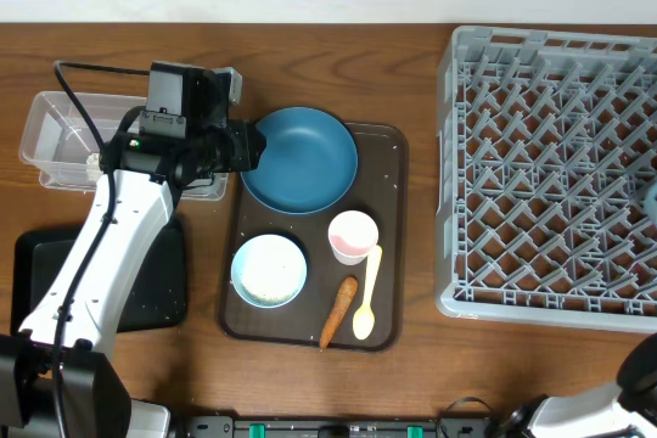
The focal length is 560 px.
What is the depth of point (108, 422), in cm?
44.5
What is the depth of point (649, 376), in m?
0.455
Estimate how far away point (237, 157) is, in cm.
69.8
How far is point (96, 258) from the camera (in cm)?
46.7
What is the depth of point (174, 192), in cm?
56.1
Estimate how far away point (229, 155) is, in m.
0.695
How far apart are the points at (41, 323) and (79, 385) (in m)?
0.062
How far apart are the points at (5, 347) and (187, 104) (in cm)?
30.6
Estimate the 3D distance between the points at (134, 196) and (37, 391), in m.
0.182
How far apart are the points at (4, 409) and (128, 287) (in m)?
0.133
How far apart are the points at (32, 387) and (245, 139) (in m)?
0.364
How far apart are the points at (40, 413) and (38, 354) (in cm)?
4.8
